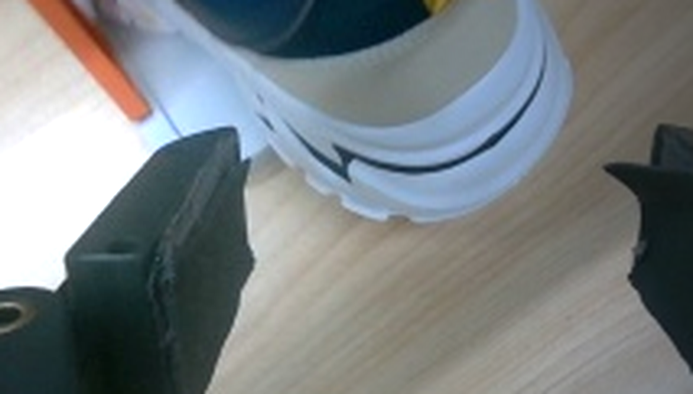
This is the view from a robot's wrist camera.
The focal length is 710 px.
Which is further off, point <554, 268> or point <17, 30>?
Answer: Point <17, 30>
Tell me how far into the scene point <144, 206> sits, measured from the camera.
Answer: 8.9 centimetres
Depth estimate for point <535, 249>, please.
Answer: 21.4 centimetres
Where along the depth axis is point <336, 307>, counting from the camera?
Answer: 21.9 centimetres
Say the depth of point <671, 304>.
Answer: 10.1 centimetres
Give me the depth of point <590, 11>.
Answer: 22.9 centimetres
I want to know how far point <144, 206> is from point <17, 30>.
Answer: 20.1 centimetres
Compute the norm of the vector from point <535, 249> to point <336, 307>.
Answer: 6.4 centimetres
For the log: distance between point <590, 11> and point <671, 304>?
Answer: 15.3 centimetres
